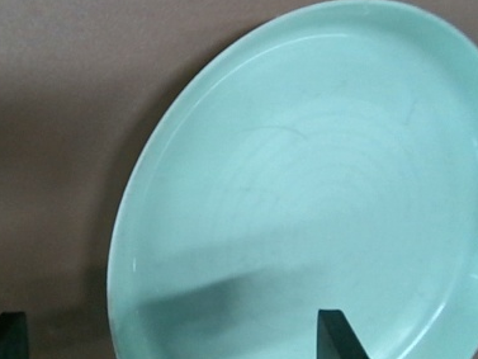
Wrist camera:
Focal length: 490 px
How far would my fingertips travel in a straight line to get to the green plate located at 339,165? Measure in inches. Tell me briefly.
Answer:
About 3.4 inches.
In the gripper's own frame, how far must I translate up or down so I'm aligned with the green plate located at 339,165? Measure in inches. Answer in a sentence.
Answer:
It's 1.9 inches up.
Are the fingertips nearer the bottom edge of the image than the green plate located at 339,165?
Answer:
Yes.
